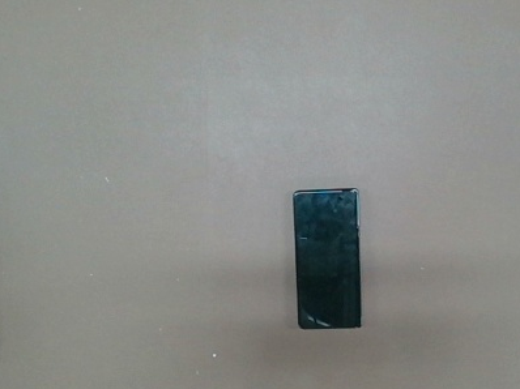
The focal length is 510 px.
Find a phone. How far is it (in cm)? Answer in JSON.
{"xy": [327, 219], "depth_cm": 55.7}
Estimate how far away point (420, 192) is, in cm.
56.3
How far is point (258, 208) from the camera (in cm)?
56.8
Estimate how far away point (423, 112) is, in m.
0.553
